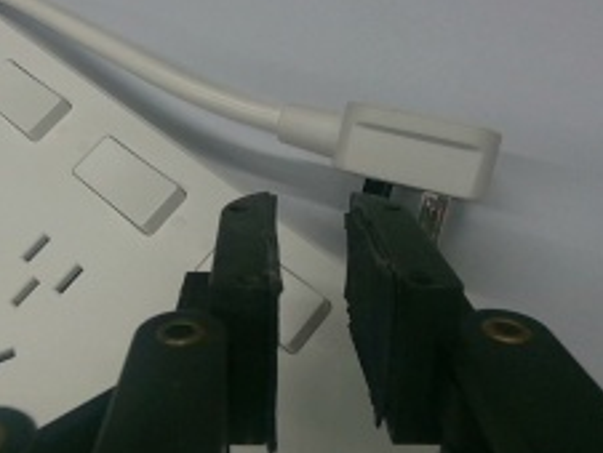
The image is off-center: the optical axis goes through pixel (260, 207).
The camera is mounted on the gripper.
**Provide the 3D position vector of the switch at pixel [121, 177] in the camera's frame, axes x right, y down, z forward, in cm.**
(-3.5, -0.7, 14.4)

